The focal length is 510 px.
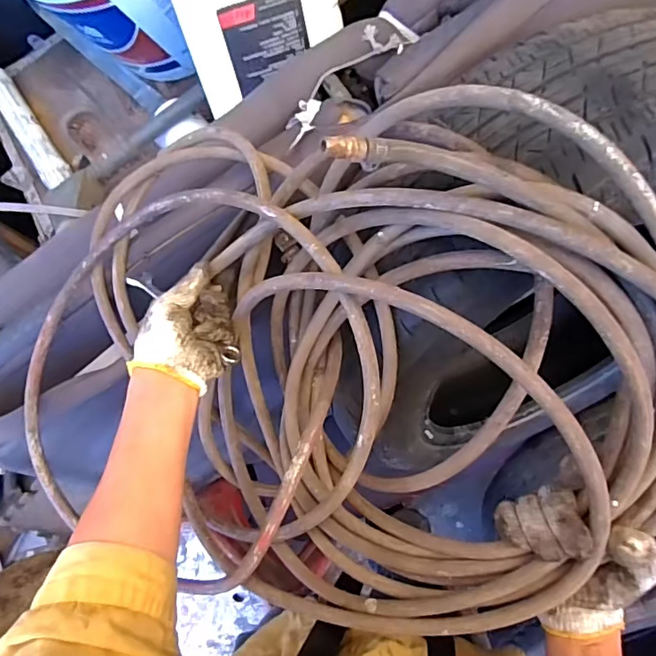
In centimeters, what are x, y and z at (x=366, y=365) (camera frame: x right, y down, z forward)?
(3.1, 3.3, 41.5)

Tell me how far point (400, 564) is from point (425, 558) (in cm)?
2.3

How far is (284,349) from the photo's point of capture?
0.558m

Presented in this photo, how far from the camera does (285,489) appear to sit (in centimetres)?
40.5

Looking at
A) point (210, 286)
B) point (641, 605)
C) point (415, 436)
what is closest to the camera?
point (210, 286)

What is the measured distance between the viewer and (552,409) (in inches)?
13.69

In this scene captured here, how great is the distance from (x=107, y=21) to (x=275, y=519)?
747 millimetres

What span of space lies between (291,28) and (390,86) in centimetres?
22.6

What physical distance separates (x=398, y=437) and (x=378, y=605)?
26.2cm

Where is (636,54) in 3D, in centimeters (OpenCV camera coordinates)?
(26.7, -23.2, 46.9)

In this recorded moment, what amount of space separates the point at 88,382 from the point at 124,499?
277 mm

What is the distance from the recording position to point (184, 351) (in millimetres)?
447

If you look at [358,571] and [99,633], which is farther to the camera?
[358,571]

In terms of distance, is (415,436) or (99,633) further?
(415,436)

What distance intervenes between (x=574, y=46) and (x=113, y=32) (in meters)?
0.646

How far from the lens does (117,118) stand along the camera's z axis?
38.25 inches

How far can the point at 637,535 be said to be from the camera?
363 millimetres

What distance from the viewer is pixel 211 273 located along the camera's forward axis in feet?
1.725

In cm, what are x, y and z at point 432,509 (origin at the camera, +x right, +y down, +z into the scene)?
(29.3, 51.7, 138.9)

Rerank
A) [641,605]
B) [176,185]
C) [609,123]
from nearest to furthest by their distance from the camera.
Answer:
[609,123]
[176,185]
[641,605]

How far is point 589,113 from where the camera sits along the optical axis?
0.443 metres

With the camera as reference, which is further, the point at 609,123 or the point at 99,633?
the point at 609,123

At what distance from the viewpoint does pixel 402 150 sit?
34.1cm
